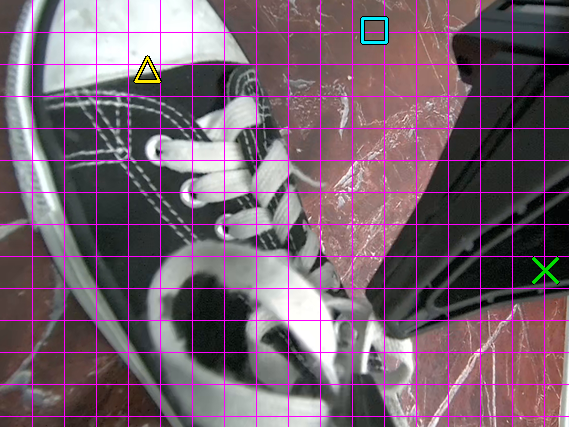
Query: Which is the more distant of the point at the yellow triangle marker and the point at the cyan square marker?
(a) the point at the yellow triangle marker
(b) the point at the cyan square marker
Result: b
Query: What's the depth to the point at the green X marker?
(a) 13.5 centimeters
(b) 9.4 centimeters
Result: b
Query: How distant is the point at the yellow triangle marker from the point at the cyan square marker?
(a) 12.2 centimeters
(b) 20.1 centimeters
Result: b
